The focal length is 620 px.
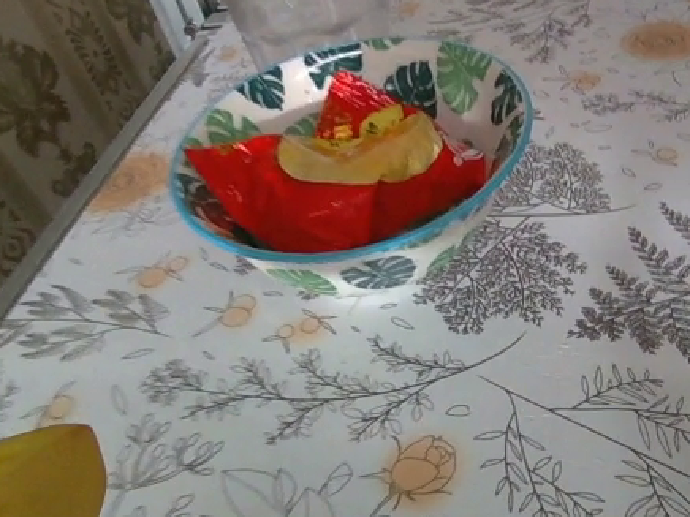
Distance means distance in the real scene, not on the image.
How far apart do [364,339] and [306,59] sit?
11.7 cm

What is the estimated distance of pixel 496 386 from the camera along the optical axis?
0.19 metres

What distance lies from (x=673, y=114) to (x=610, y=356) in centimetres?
13.2

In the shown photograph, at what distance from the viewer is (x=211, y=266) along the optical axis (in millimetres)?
257

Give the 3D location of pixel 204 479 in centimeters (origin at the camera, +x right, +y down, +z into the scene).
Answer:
(-4.2, 6.6, 19.2)

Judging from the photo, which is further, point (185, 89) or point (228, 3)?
point (185, 89)

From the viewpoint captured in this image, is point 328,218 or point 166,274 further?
point 166,274

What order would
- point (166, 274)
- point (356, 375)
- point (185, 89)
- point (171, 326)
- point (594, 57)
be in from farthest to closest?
point (185, 89), point (594, 57), point (166, 274), point (171, 326), point (356, 375)

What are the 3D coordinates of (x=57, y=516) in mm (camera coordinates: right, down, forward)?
(-40, 36, 90)

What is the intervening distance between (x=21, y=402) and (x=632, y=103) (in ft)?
0.91

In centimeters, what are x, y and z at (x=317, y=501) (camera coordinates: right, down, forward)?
(-0.7, 6.9, 17.9)

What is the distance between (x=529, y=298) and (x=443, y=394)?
4.6cm

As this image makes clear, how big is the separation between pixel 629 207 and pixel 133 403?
0.19 m

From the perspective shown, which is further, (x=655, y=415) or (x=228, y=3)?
(x=228, y=3)

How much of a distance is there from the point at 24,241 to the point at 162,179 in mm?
123

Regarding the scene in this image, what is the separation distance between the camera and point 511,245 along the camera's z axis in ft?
0.74

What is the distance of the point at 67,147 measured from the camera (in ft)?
1.34

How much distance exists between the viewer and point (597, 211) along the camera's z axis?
0.23 m

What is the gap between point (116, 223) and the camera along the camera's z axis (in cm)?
29.1

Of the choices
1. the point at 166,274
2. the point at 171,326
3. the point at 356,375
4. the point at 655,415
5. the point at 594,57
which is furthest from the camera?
the point at 594,57

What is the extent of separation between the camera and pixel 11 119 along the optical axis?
0.37 metres

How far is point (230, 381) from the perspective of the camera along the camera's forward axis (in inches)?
8.46

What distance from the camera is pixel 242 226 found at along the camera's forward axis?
0.704ft
